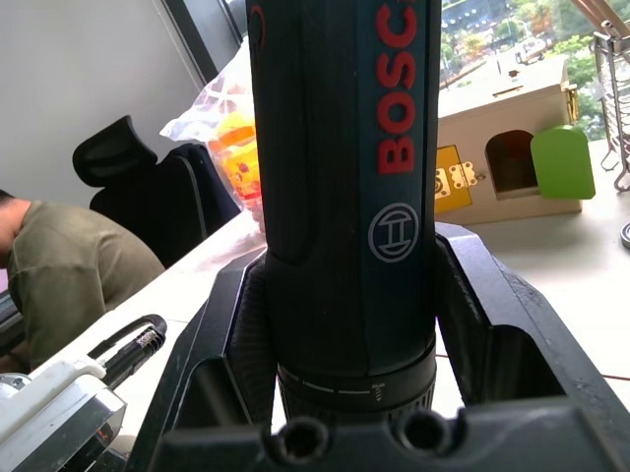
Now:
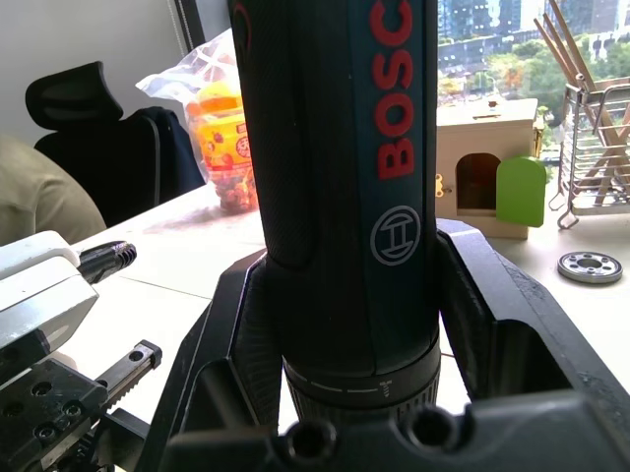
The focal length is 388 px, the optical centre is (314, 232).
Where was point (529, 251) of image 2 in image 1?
[585, 225]
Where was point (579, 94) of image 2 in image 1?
[609, 43]
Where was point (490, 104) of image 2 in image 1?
[511, 74]
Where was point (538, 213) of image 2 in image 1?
[588, 184]
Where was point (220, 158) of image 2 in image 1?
[249, 187]
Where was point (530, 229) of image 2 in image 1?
[582, 201]
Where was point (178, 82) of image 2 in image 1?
[197, 121]
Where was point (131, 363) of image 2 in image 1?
hidden
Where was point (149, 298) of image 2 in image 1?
hidden
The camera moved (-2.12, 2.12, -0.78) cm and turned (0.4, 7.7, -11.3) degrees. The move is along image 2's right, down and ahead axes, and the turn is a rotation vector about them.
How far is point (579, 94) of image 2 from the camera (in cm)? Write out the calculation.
In image 1: (609, 43)
Lens distortion: small
Without the rotation = (609, 43) rotated by (-0.4, -7.7, 11.3) degrees = (561, 114)
Disparity in y = 114 - 94 = 20 px
Pixels from centre = 114 - 232 = -118 px
Depth = (focal length · move down - pixels from centre · move ahead) / disparity = (388 · 2.12 - (-118) · (-0.78)) / 20 = (822.56 - 92.04) / 20 = 730.52 / 20 = 36.5 cm
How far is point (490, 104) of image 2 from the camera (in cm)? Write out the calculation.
In image 1: (511, 74)
Lens distortion: small
Without the rotation = (511, 74) rotated by (-0.4, -7.7, 11.3) degrees = (474, 121)
Disparity in y = 121 - 104 = 17 px
Pixels from centre = 121 - 232 = -111 px
Depth = (focal length · move down - pixels from centre · move ahead) / disparity = (388 · 2.12 - (-111) · (-0.78)) / 17 = (822.56 - 86.58) / 17 = 735.98 / 17 = 43.3 cm
